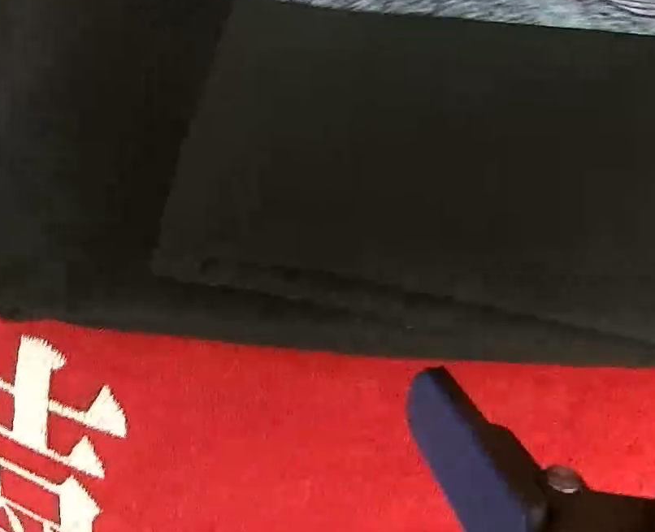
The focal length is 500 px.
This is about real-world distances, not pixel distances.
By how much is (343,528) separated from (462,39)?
0.17 m

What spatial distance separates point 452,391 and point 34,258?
0.14 m

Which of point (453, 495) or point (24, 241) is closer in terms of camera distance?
point (453, 495)

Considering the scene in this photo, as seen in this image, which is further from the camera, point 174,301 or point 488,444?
point 174,301

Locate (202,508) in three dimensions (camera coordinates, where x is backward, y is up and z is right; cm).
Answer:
(-17.8, -9.7, -4.4)

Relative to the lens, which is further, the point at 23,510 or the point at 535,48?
the point at 23,510

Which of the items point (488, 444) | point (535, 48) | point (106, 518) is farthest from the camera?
point (106, 518)

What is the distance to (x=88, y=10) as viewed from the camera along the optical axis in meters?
0.16

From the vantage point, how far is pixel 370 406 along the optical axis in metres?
0.16

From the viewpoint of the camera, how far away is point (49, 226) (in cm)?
15.7

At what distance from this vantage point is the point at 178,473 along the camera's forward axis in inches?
7.01

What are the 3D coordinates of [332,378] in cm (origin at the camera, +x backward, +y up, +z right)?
(-16.5, -3.8, 0.3)

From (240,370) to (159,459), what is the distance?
0.05m

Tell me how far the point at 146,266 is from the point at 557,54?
0.15 m

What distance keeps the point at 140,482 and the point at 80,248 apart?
0.329ft

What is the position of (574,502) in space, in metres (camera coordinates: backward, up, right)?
(-0.070, -0.039, 0.044)

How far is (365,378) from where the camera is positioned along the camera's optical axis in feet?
0.53

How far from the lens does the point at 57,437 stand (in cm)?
18.6

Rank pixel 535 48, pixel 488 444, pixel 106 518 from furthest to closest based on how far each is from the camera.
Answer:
pixel 106 518 > pixel 535 48 > pixel 488 444

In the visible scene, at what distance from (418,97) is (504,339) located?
76mm

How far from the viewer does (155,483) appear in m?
0.18

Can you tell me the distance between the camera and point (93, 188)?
0.16 metres

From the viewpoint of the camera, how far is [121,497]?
0.605 ft
